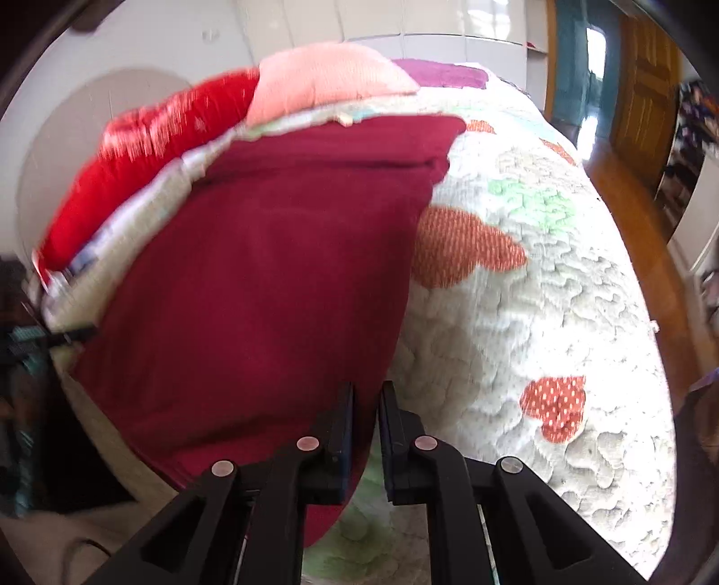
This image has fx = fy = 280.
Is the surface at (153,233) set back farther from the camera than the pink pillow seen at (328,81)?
no
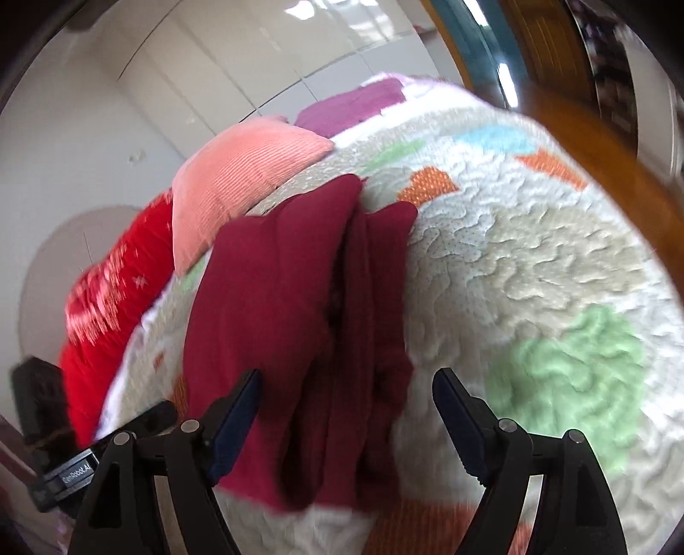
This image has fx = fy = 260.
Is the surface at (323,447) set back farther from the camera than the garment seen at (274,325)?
no
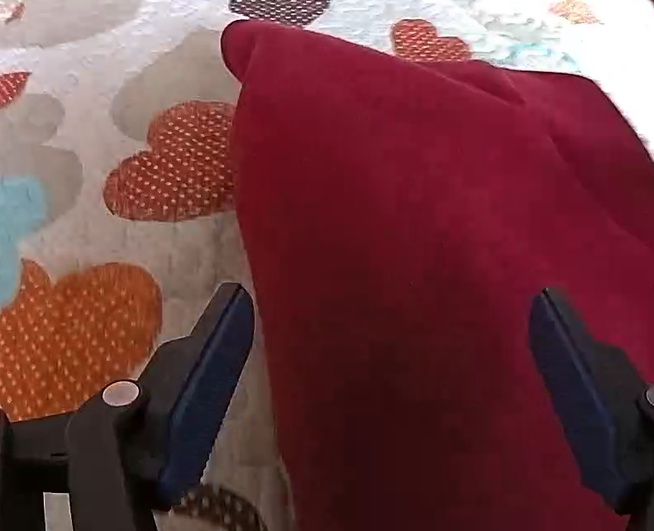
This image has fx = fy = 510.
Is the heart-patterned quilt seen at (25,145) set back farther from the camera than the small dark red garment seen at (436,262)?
yes
